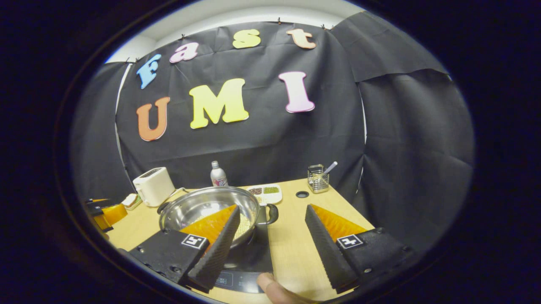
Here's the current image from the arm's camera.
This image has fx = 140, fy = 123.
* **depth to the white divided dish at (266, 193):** 22 inches.
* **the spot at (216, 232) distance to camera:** 3 inches.
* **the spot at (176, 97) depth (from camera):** 25 inches.
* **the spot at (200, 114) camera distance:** 28 inches.
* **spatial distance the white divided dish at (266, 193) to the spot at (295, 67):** 33 inches.
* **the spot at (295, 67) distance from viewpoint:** 27 inches.
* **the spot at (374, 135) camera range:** 25 inches.
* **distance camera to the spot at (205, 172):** 30 inches.
